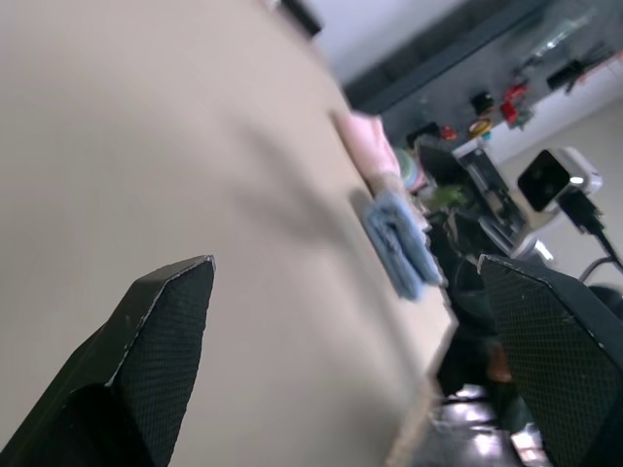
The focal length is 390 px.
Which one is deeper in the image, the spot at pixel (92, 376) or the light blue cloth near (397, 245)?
The light blue cloth near (397, 245).
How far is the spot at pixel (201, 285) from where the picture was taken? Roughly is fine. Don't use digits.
Ten centimetres.
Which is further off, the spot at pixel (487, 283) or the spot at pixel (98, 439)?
The spot at pixel (487, 283).
